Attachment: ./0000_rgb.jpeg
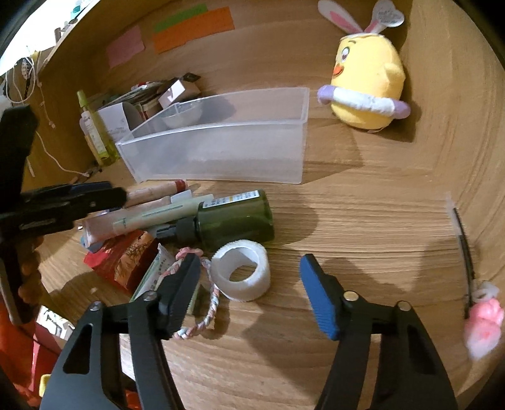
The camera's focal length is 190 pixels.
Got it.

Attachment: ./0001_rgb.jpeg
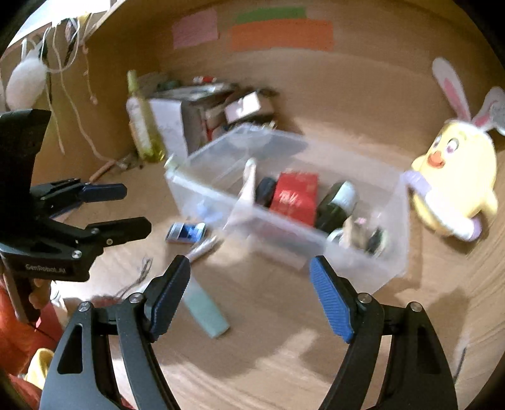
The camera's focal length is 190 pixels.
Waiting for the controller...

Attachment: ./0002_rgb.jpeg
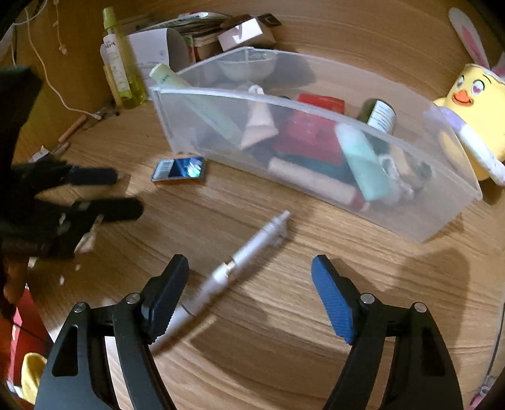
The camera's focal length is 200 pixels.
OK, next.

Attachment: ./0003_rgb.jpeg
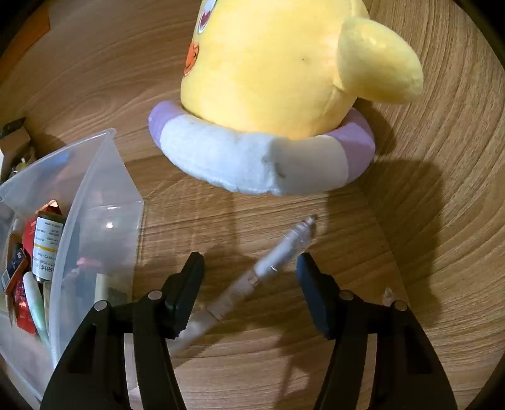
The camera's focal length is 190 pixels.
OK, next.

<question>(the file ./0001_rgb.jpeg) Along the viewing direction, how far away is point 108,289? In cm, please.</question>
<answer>18.3</answer>
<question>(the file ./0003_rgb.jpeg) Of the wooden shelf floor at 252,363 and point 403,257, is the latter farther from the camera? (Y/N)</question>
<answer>Y</answer>
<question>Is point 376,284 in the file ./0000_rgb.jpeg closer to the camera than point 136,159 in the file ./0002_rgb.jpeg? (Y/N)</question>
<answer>Y</answer>
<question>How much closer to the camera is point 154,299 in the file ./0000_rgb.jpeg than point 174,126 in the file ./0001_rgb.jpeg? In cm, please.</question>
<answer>25.4</answer>
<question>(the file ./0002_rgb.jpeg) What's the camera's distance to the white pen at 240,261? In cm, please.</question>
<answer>11.6</answer>
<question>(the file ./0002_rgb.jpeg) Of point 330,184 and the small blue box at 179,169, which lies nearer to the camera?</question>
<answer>point 330,184</answer>
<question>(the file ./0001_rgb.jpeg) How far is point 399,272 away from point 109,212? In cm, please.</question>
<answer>40.6</answer>
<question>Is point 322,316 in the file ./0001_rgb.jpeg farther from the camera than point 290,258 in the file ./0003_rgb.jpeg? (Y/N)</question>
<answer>Y</answer>
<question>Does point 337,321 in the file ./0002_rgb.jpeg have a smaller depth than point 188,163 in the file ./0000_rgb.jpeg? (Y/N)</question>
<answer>Y</answer>
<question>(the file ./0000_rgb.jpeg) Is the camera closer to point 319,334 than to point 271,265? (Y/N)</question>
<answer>Y</answer>
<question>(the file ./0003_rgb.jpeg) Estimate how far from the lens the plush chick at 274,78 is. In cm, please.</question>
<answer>8.2</answer>
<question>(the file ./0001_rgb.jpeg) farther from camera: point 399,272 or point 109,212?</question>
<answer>point 109,212</answer>
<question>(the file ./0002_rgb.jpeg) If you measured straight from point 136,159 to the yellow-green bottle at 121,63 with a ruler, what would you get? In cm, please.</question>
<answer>21.0</answer>
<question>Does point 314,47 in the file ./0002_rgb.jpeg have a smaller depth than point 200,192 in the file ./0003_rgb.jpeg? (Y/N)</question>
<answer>N</answer>
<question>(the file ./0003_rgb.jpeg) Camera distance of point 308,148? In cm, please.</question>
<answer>8.4</answer>
